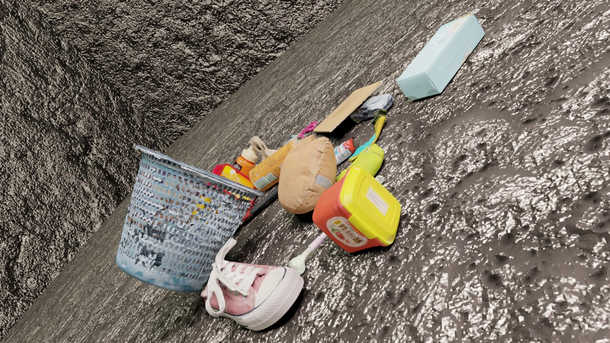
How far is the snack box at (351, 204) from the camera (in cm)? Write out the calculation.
Edges: (329, 187), (391, 244)
Physical span ≈ 10.5 cm
Span in the image = √((391 − 329)² + (244 − 187)²) = 84 px
Focal length ≈ 440 px
Distance from the camera = focal length × physical span / span in the image = 440 × 10.5 / 84 = 55.0 cm
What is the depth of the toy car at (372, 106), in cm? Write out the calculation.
Edges: (351, 117), (393, 97)
Physical span ≈ 9.4 cm
Span in the image = √((393 − 351)² + (117 − 97)²) = 47 px
Distance from the camera = focal length × physical span / span in the image = 440 × 9.4 / 47 = 88.0 cm
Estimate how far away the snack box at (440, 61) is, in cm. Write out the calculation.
Edges: (475, 16), (408, 98)
Physical span ≈ 19.1 cm
Span in the image = √((475 − 408)² + (98 − 16)²) = 106 px
Distance from the camera = focal length × physical span / span in the image = 440 × 19.1 / 106 = 79.3 cm
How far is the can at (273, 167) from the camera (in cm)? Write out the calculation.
Edges: (250, 179), (299, 140)
Physical span ≈ 14.0 cm
Span in the image = √((299 − 250)² + (179 − 140)²) = 63 px
Distance from the camera = focal length × physical span / span in the image = 440 × 14.0 / 63 = 97.8 cm
